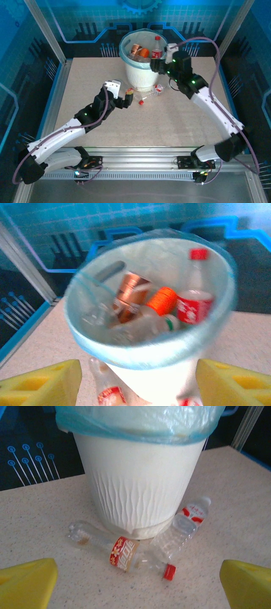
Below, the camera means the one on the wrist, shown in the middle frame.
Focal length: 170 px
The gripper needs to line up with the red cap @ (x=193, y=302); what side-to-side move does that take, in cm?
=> 9.8 centimetres to the right
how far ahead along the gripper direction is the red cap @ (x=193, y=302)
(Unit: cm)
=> roughly 19.2 centimetres
